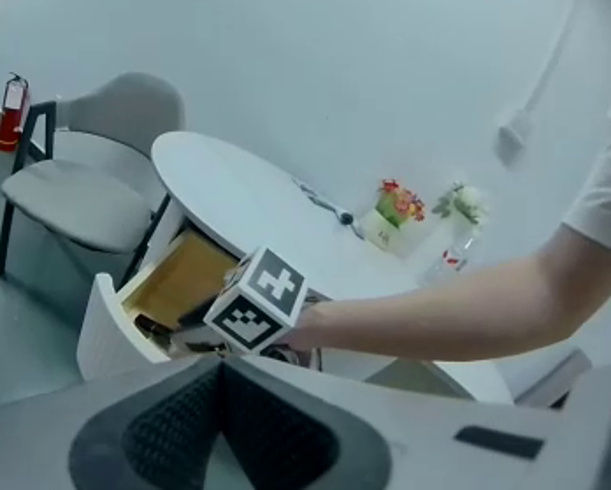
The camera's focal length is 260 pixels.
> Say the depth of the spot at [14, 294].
55.7 cm.
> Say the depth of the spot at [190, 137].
56.0 cm.
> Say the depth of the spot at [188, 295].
52.0 cm.
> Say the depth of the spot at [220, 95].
81.9 cm.
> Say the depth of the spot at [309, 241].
52.5 cm.
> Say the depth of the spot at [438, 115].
80.5 cm.
